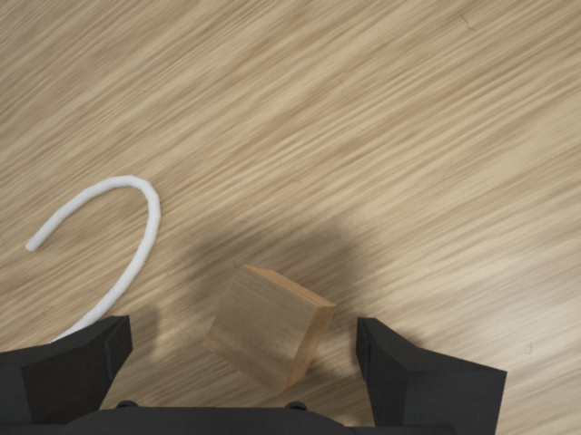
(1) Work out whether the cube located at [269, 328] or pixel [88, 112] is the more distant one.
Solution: Pixel [88, 112] is deeper.
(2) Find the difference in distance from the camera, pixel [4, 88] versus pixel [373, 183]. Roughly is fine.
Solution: Around 10 centimeters deeper.
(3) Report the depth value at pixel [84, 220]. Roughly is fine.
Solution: It's roughly 20 centimeters from the lens.
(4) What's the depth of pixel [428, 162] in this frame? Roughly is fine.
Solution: Roughly 15 centimeters.
